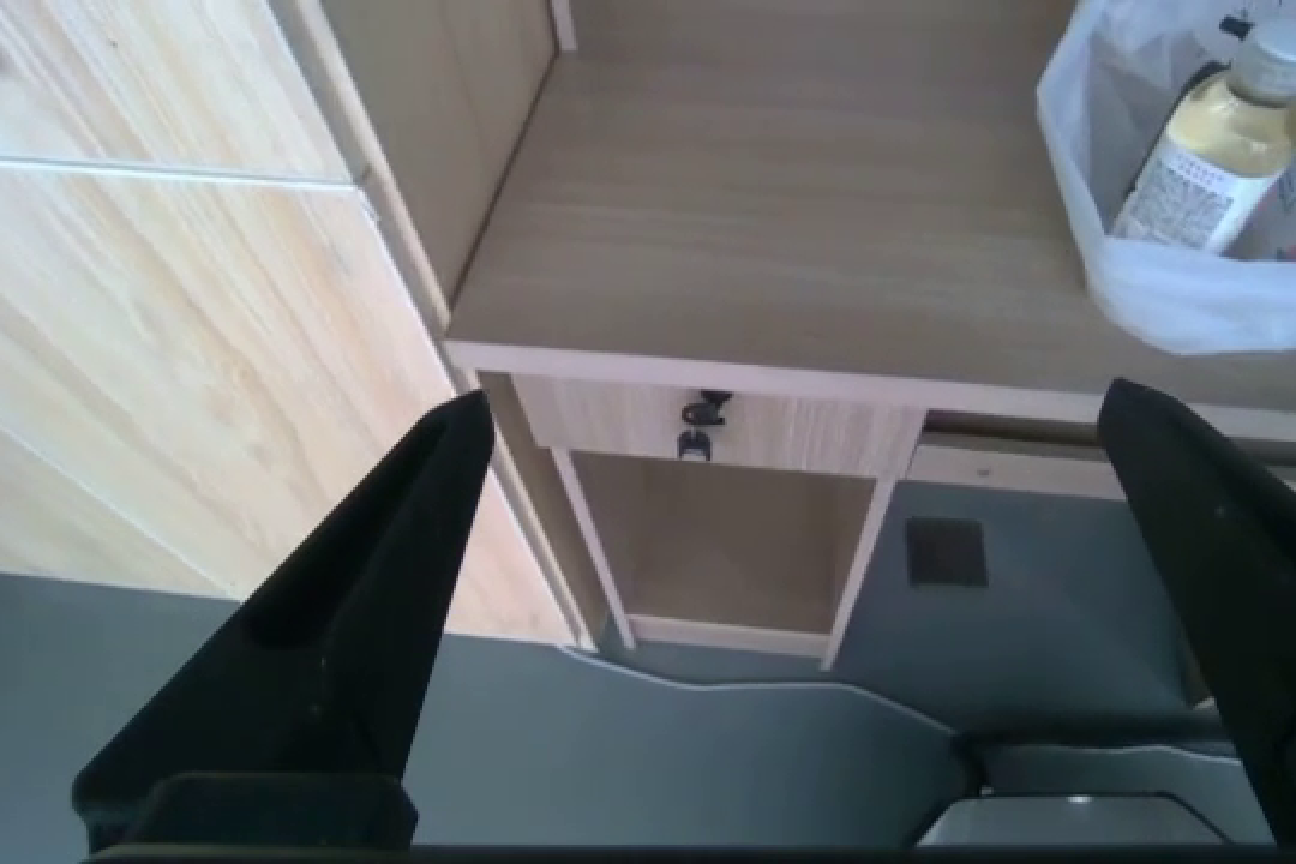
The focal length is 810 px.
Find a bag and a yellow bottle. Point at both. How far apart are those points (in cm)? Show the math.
Bag: pixel (1266, 298), depth ≈ 42.9 cm
Yellow bottle: pixel (1239, 123), depth ≈ 39.7 cm
Difference in the image plane ≈ 8.9 cm
Depth difference = 42.9 − 39.7 = 3.2 cm
Total distance = √(difference in the image plane² + depth difference²) = √(8.9² + 3.2²) = 9.5 cm
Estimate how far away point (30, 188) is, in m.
0.438
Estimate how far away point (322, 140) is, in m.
0.392
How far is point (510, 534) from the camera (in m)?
0.759
